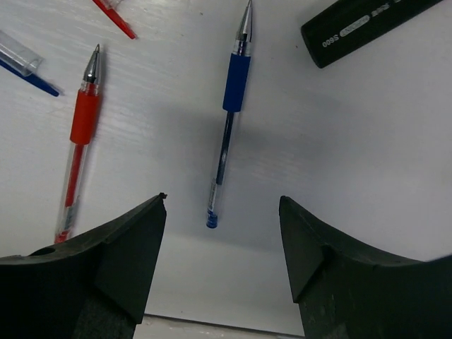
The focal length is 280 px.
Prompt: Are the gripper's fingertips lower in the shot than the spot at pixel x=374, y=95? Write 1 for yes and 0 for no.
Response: 1

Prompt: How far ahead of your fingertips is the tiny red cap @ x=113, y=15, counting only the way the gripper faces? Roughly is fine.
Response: ~2 inches

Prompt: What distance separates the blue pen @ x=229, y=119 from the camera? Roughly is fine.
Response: ~6 inches

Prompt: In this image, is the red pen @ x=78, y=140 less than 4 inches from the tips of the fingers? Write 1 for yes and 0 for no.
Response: 1

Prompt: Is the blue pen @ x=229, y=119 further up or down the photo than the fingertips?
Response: up

